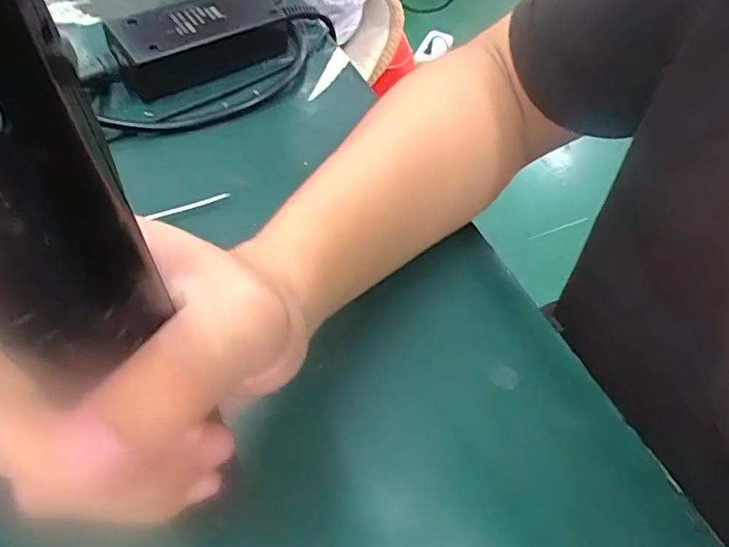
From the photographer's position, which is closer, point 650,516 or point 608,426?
point 650,516

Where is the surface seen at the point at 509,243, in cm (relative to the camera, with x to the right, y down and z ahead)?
(14.3, -2.9, 54.9)

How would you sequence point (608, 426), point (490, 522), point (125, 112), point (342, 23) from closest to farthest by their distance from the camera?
point (490, 522)
point (608, 426)
point (125, 112)
point (342, 23)

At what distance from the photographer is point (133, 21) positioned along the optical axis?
1.274 feet

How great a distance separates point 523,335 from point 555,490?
0.086 m

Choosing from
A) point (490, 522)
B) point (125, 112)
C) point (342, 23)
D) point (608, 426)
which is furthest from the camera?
point (342, 23)

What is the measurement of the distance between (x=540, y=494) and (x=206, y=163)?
0.298 metres

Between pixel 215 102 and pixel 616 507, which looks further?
pixel 215 102

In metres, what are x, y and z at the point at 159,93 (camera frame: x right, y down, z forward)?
(-0.143, -0.124, 0.395)

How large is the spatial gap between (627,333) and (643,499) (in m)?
0.101

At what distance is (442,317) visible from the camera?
12.20 inches

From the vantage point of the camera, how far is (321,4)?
740 mm

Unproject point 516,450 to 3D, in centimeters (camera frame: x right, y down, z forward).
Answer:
(7.5, 8.7, 27.0)

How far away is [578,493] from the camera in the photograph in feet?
0.848

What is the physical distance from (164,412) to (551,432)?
0.214 m

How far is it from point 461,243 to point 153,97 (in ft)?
0.783

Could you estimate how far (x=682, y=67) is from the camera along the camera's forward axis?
25.5 cm

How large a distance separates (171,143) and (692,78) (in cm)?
30.3

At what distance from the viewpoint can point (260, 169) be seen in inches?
16.20

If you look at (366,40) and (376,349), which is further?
(366,40)

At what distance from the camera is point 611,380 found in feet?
1.121

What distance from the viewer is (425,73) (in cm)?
33.1

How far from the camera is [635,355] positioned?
321 mm
